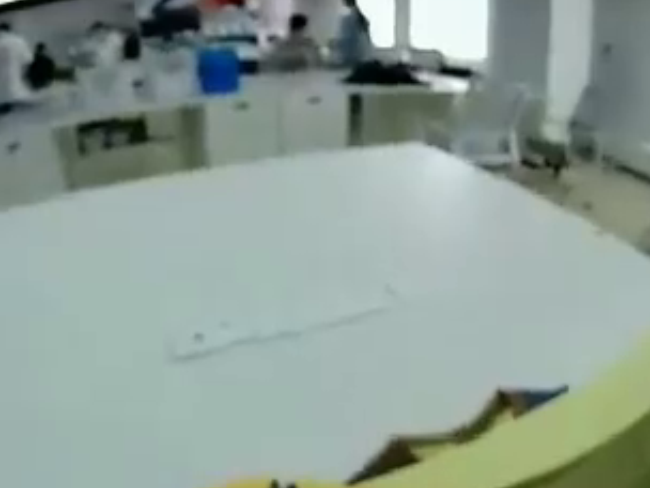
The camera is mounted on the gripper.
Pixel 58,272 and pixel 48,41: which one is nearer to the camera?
pixel 58,272
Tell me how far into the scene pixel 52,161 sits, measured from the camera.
around 1.91 m
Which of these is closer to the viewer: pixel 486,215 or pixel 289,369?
pixel 289,369
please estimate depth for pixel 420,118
around 2.68 m
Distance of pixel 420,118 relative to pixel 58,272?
around 2.46 m
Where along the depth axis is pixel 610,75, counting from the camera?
around 3.56 m
